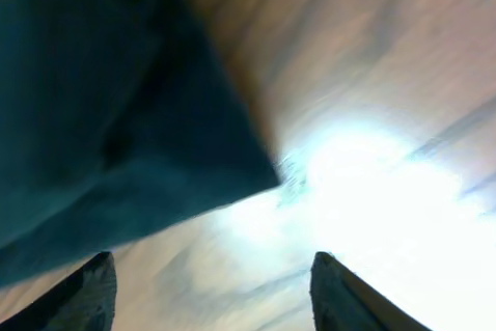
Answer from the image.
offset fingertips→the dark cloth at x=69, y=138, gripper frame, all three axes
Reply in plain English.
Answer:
That's 52 mm to the left, 27 mm up and 40 mm forward.
